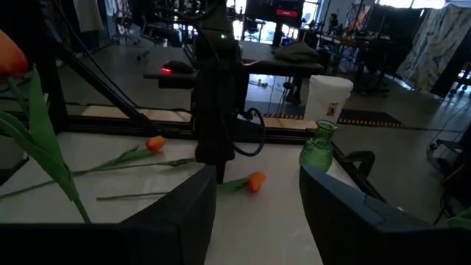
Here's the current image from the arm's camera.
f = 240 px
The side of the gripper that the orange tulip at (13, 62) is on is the left.
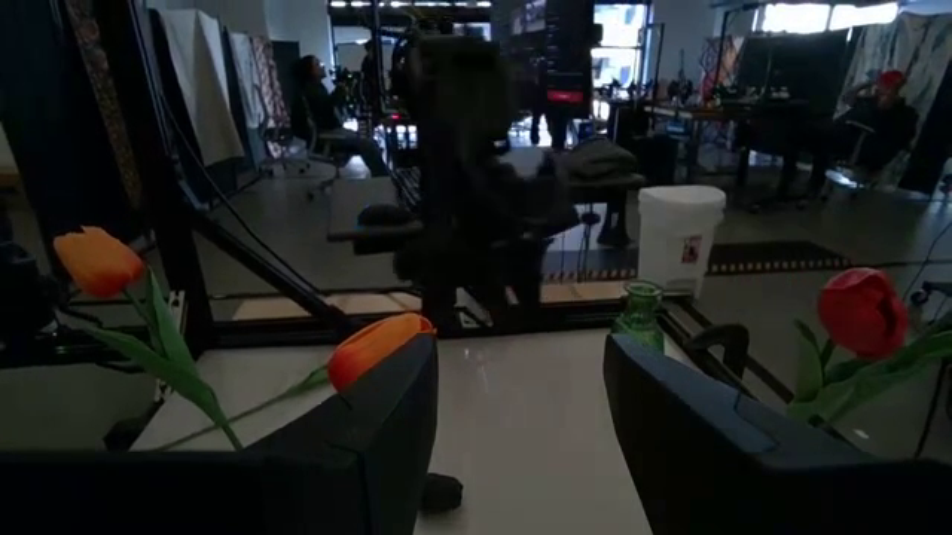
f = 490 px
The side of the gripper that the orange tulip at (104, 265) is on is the left.
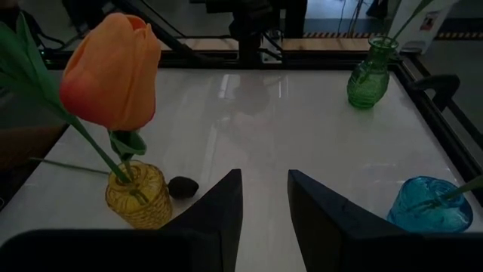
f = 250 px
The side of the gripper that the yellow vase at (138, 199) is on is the left.
